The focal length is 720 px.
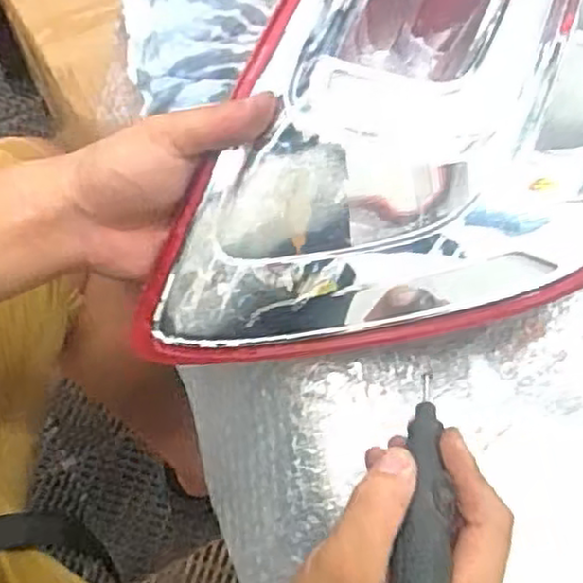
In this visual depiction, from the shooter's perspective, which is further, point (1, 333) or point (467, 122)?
point (1, 333)

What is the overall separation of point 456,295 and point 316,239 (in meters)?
0.078

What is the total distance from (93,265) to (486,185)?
21.4 centimetres

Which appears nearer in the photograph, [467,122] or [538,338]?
[467,122]

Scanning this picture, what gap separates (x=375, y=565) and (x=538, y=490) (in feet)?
0.519

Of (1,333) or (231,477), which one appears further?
(1,333)

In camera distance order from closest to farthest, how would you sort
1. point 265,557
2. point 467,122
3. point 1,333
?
point 467,122 < point 265,557 < point 1,333

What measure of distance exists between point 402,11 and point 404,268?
0.175 meters

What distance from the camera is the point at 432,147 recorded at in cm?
36.1

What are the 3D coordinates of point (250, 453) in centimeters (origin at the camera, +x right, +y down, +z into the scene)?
(-2.5, 10.4, 44.9)

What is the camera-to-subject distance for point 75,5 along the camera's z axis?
3.515 ft

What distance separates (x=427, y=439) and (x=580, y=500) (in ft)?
0.442

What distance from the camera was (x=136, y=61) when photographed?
576mm

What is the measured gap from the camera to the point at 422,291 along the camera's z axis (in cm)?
37.3

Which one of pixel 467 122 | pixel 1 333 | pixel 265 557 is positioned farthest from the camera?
pixel 1 333

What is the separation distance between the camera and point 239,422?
46.3 cm

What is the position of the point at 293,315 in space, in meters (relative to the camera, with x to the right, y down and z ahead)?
(0.002, 0.014, 0.392)

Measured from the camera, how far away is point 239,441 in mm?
460

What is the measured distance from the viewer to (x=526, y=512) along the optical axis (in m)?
0.400

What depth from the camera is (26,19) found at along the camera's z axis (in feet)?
3.527

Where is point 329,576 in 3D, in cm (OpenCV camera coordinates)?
(1.7, 12.2, 29.7)

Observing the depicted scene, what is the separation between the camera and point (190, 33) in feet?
1.785

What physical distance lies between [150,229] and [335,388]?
0.139 m
